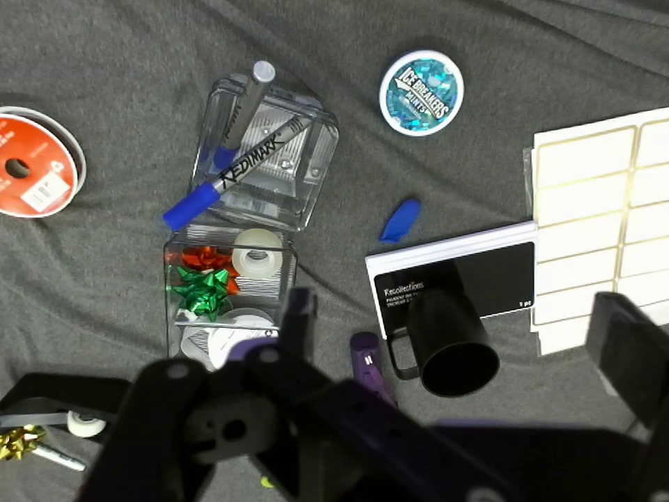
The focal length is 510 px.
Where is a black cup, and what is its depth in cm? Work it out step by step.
Location: (456, 358)
Edge pixels: (414, 297), (461, 395)
Span in the image = √((461 − 414)² + (395 − 297)²) = 109 px
True span ≈ 11.8 cm
Distance = focal length × true span / span in the image = 510 × 11.8 / 109 = 55.2 cm
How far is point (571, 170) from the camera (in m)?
0.547
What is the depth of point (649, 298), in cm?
66.3
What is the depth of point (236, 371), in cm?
11.4
